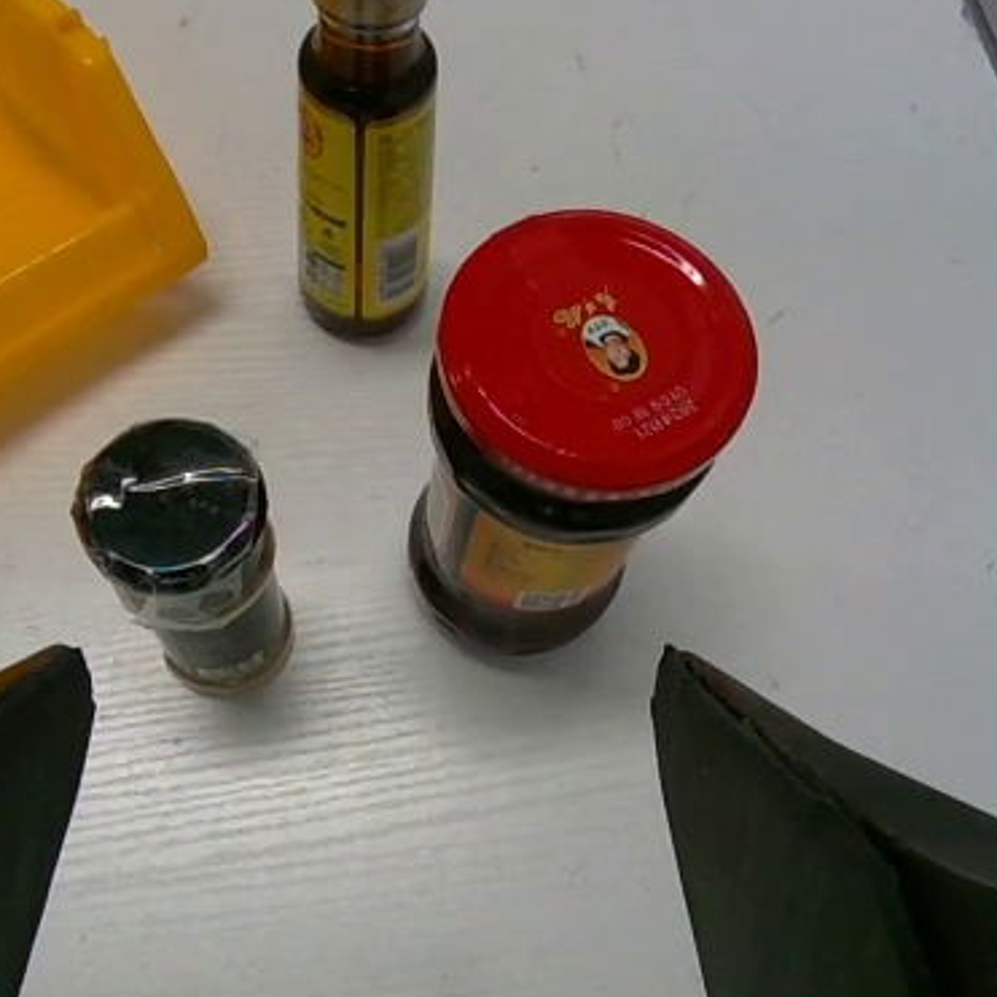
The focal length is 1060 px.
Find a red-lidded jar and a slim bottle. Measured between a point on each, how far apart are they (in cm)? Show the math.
Red-lidded jar: at (595, 369), depth ~ 21.0 cm
Slim bottle: at (369, 60), depth ~ 26.1 cm
Gap across the image ~ 9.8 cm
Depth gap = 26.1 - 21.0 = 5.1 cm
Total distance = sqrt(gap across the image**2 + depth gap**2) = sqrt(9.8**2 + 5.1**2) = 11.0 cm
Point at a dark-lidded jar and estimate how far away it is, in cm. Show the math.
Position in the image: (173, 503)
Edges: (127, 605), (267, 504)
Span in the image = sqrt((267 - 127)**2 + (605 - 504)**2) = 173 px
Real span ~ 3.8 cm
Distance = focal length * real span / span in the image = 1060 * 3.8 / 173 = 23.3 cm
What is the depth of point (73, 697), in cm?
14.6
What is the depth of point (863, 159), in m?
0.405
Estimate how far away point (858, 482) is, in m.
0.355
